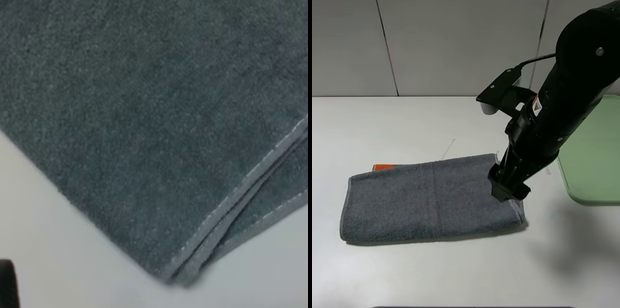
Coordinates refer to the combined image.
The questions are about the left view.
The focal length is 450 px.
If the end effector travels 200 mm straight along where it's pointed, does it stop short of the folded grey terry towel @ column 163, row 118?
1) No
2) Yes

1) No

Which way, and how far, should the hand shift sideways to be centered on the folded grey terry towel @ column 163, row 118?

Left 1.1 cm.

